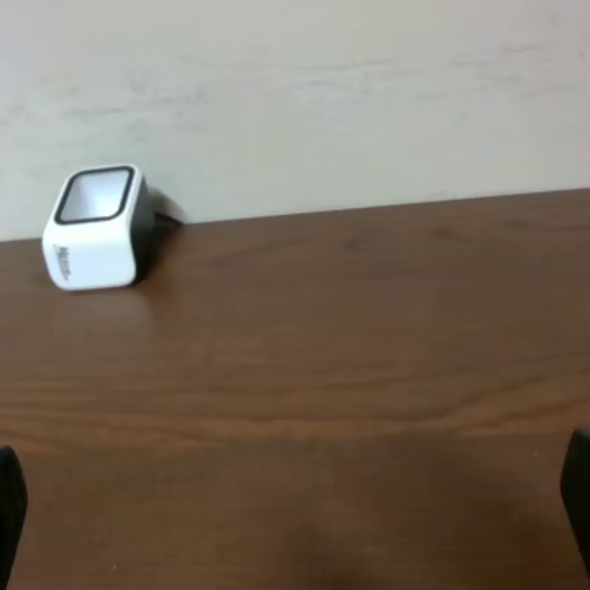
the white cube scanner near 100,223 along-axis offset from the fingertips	0.391 m
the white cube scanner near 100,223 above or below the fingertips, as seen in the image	above
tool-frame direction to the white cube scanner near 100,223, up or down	down
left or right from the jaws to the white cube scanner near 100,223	left
